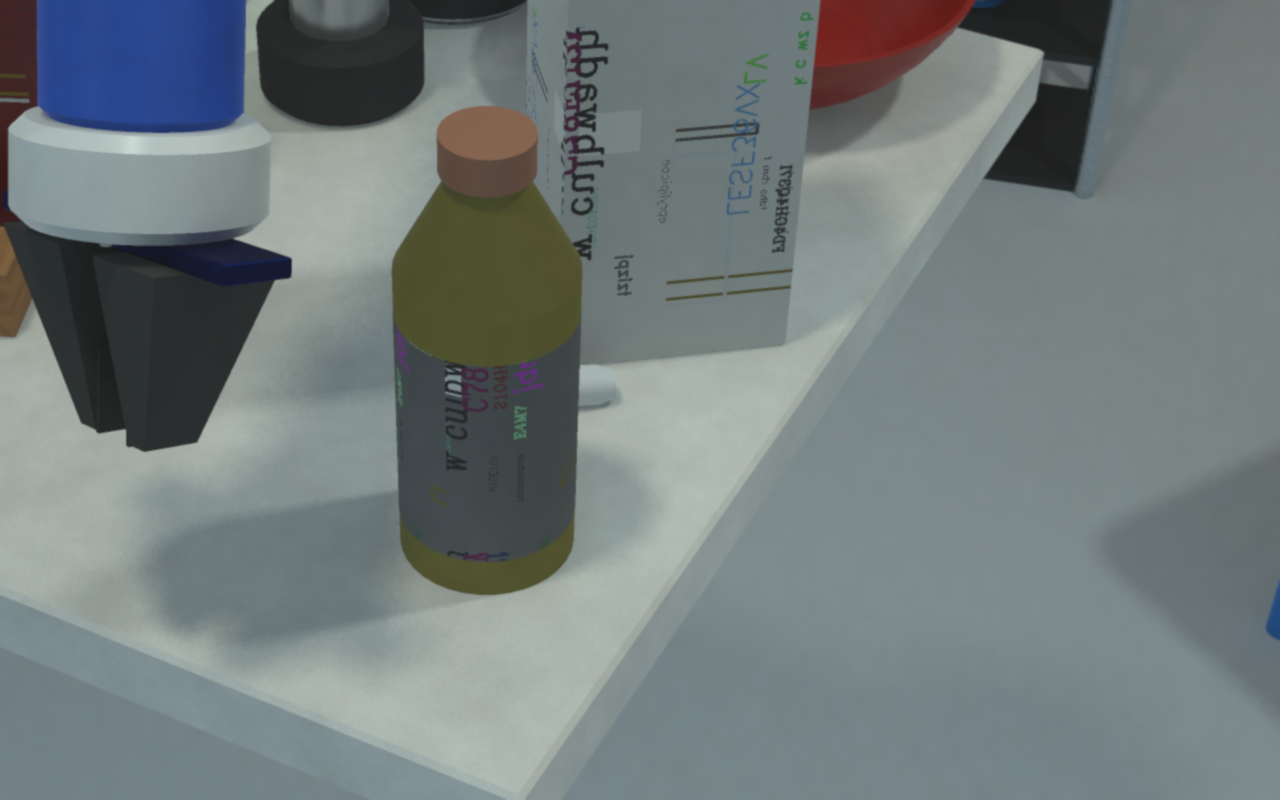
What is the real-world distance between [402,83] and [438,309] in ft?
1.008

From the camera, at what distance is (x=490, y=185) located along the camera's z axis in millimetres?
677

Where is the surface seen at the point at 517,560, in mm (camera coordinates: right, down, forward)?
(-40, 52, 754)

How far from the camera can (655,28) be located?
773 millimetres

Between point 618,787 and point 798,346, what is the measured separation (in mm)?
1012

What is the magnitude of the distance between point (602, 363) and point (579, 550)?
10.2 cm

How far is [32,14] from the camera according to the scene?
2.731ft

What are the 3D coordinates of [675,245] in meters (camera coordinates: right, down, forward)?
(0.013, -0.056, 0.832)

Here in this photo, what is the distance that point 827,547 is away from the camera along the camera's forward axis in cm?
205.7

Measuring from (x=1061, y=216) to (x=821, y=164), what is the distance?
1.562m

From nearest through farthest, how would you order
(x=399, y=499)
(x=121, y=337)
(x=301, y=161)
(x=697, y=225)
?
1. (x=121, y=337)
2. (x=399, y=499)
3. (x=697, y=225)
4. (x=301, y=161)

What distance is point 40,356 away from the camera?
85.0cm

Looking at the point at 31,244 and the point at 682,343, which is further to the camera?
the point at 682,343

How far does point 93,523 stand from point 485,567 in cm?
13.8

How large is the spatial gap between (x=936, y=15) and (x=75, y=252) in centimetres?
48.4

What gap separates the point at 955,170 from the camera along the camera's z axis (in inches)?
38.34

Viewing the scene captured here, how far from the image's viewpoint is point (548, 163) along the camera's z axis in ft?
2.726

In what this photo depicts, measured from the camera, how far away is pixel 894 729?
1889mm

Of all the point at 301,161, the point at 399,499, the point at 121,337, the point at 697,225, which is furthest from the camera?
the point at 301,161

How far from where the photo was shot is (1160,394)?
225.0 cm

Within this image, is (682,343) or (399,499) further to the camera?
(682,343)

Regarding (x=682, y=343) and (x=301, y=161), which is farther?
(x=301, y=161)

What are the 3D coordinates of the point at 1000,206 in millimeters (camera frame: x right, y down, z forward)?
(390, -209, 2495)
